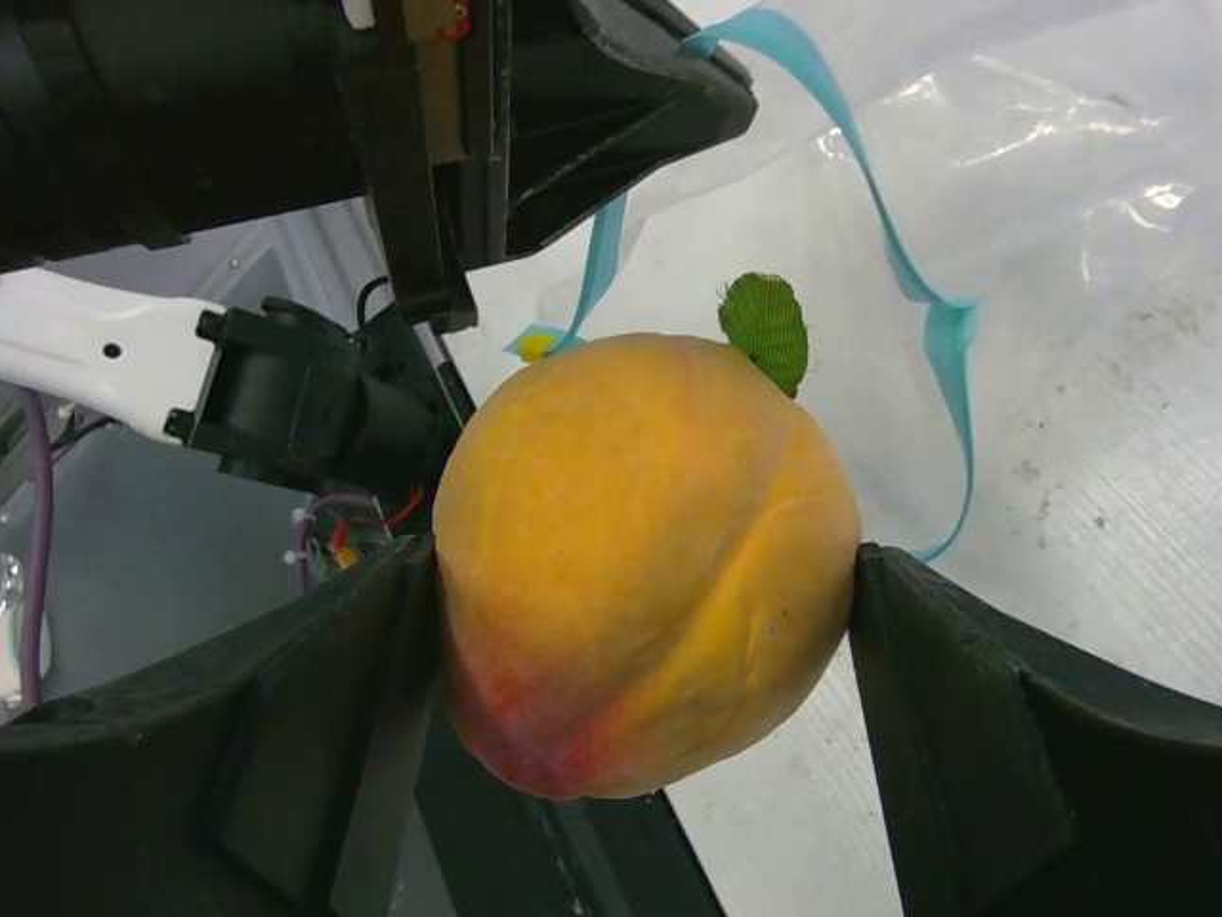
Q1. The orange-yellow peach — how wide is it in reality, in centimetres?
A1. 6.8

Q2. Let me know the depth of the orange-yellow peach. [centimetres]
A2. 12.0

